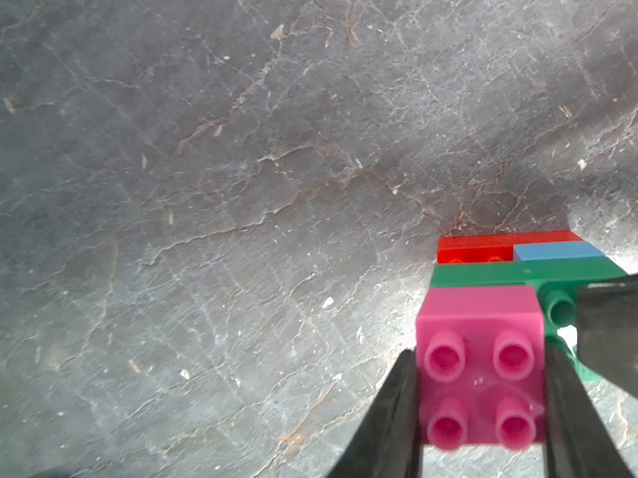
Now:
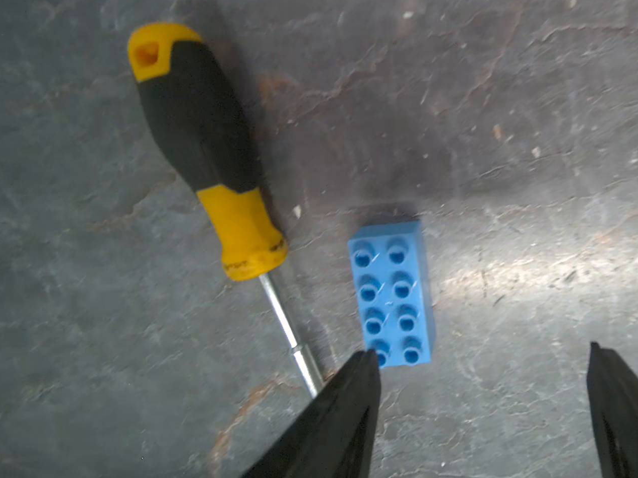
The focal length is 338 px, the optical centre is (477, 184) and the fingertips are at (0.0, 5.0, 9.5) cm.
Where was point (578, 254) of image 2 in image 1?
[270, 462]
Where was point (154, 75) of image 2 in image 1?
out of view
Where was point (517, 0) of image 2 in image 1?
[108, 233]
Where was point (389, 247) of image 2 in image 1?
out of view
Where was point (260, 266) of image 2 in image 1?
out of view
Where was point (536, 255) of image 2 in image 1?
[224, 477]
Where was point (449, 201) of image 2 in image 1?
[105, 451]
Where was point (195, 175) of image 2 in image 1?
out of view
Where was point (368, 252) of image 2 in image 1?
out of view
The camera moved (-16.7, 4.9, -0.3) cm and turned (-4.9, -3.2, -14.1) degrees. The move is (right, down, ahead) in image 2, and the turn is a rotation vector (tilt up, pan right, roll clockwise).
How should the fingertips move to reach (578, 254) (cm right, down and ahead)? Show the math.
Same point in image 1: (270, 462)
Lens distortion: small
Corrected for the turn = (270, 462) rotated by (4.9, 3.2, 14.1) degrees = (254, 359)
Disparity in x = 254 - 578 = -324 px
Pixels from centre = 254 - 477 = -223 px
Depth = (focal length · move right - pixels from centre · move ahead) / disparity = (338 · (-16.7) - (-223) · (-0.3)) / (-324) = (-5644.6 - 66.9) / (-324) = -5711.5 / (-324) = 17.6 cm
Right of the camera ≈ 5.3 cm
Down from the camera ≈ 3.4 cm
Offset = (right, down, depth) - fingertips = (5.3, 3.4, 17.6) - (0.0, 5.0, 9.5) = (5.3, -1.6, 8.1) cm
Between the fingers? no
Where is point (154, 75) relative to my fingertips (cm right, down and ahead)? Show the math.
Same point in image 1: out of view, so can't triangulate
Depth ≈ 13.4 cm
Right of the camera ≈ -12.8 cm
Down from the camera ≈ -4.1 cm
Offset = (right, down, depth) - fingertips = (-12.8, -4.1, 13.4) - (0.0, 5.0, 9.5) = (-12.8, -9.1, 3.9) cm
Between the fingers? no
